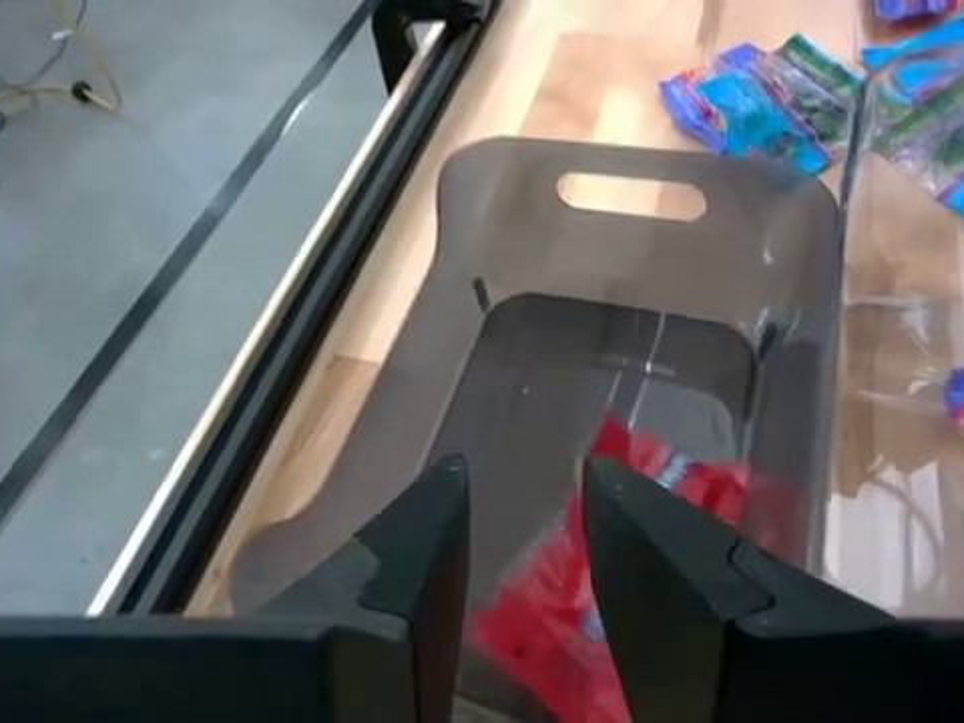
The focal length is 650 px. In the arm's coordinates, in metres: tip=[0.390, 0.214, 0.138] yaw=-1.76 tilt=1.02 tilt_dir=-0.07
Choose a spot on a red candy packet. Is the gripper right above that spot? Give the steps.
Red candy packet: at (539, 633)
Where the gripper would land: (577, 660)
Error right in the picture ≈ -0.011 m
Error up in the picture ≈ 0.009 m
Picture right, in the arm's axes = (cos(yaw), sin(yaw)) = (cos(-1.76), sin(-1.76)) = (-0.188, -0.982)
Picture up, in the arm's axes = (-sin(yaw), cos(yaw)) = (0.982, -0.188)
Move = error right * picture right + error up * picture up = -0.011 * (-0.188, -0.982) + 0.009 * (0.982, -0.188) = (0.011, 0.009) m
New position = tip + move = (0.390, 0.214) + (0.011, 0.009) = (0.401, 0.223) m
Distance to move = sqrt(0.011^2 + 0.009^2) = 0.014 m
Lined up (within 0.02 m)? 0.014 < 0.02, so yes
